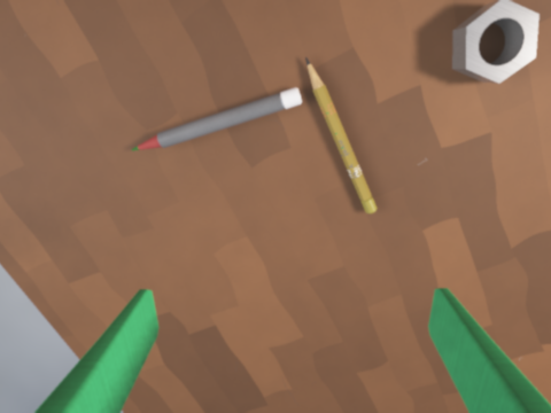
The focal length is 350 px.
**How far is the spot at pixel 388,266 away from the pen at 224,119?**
About 0.138 m.

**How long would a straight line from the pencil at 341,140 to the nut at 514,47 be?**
About 0.094 m.

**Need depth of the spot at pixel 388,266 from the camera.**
About 0.228 m.

